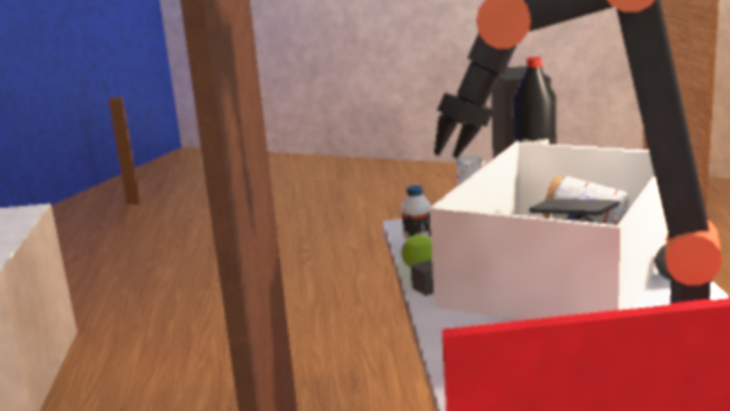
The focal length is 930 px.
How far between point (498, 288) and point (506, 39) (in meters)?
0.41

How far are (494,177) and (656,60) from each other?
0.56m

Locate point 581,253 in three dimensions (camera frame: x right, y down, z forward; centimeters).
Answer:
(31.9, 6.9, 133.9)

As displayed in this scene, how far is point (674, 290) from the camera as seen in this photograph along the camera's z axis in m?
1.23

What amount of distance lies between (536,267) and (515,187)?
0.41 metres

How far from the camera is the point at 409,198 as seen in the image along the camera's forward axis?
1735mm

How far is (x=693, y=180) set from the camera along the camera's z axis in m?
1.17

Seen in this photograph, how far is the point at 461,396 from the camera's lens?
1.01 meters

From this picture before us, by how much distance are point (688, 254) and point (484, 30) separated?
0.39 m

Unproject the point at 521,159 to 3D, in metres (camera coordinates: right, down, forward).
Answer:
(0.303, -0.088, 1.768)

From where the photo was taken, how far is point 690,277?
46.85 inches

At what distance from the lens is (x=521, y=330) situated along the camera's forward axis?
0.99 m

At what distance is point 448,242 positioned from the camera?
144.2 cm

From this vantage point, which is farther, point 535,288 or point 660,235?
point 660,235

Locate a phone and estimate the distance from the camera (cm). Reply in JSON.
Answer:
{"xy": [573, 207], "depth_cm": 149.8}

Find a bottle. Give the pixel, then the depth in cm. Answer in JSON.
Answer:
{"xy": [415, 212], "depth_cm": 172.9}

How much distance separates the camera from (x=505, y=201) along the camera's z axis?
172.5 cm
